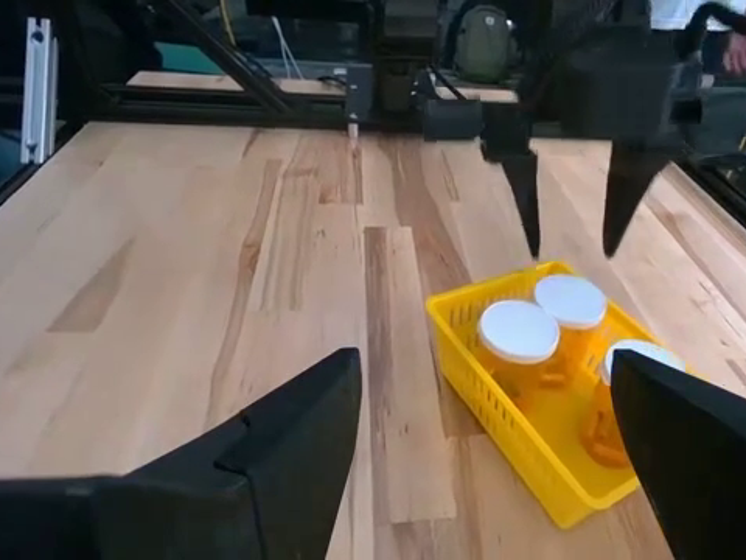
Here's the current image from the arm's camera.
Input: Using screen coordinates where y increases downward, is the dy needed to move a cursor from the white cap at (518, 329) to the pill bottle at (600, 430) negative or positive?
Output: positive
Input: Turn the image a quarter turn anticlockwise: which of the pill bottle at (600, 430) or the white cap at (518, 329) is then nearer the left-hand edge?
Output: the white cap
Input: Assuming grippers parked at each side edge of the image and the closer one picks things up, will the right gripper pick up the white cap at (518, 329)?
Output: yes
